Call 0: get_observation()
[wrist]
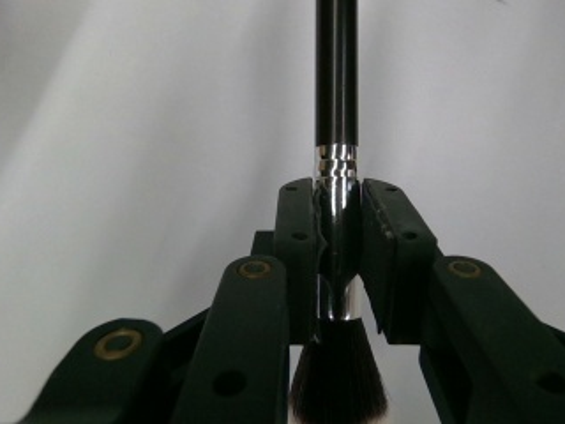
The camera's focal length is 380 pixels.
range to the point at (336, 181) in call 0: 8.9 centimeters.
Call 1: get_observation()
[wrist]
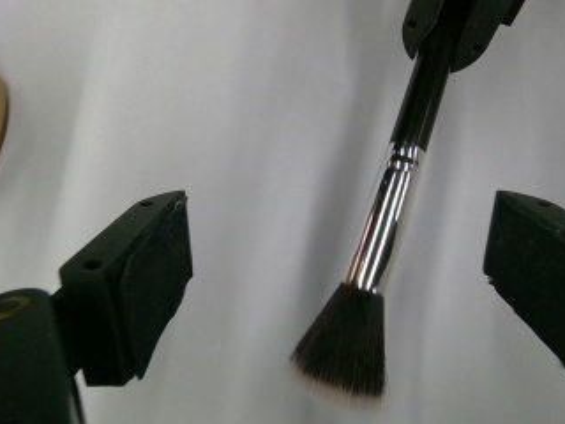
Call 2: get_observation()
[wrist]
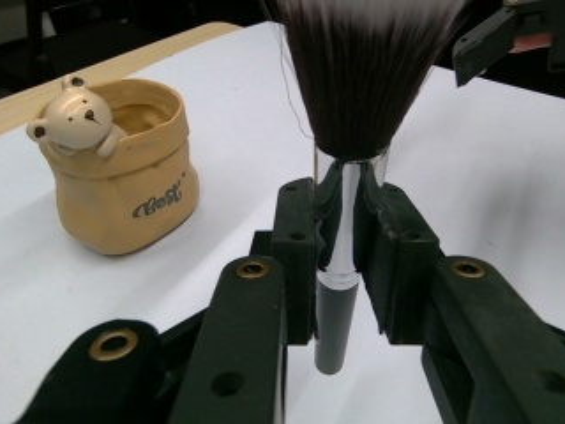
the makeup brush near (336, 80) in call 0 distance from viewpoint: 8.9 centimeters.
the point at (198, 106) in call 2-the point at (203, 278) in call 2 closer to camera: The point at (203, 278) in call 2.
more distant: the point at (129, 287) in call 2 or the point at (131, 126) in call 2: The point at (131, 126) in call 2.
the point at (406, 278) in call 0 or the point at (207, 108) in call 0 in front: The point at (406, 278) in call 0.
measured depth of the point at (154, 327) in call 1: 8.3 centimeters.
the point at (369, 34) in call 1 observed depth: 17.6 centimeters.
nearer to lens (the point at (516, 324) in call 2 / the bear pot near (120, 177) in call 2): The point at (516, 324) in call 2.
